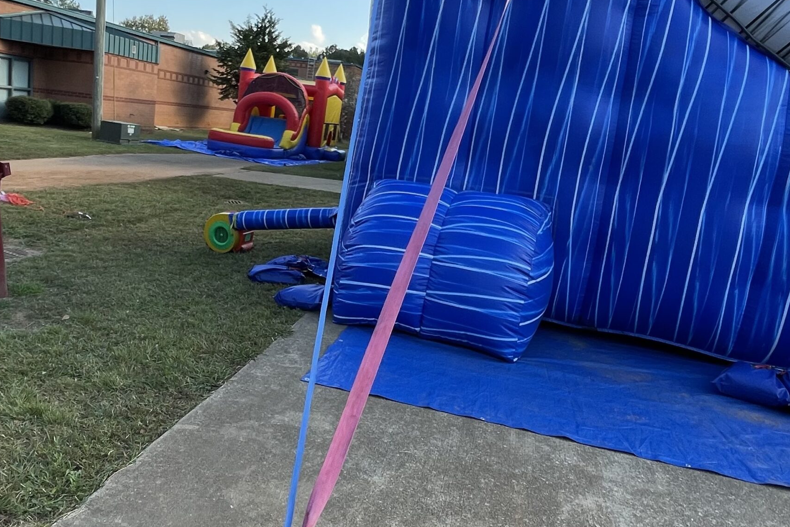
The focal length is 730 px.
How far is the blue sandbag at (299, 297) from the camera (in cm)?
525.0
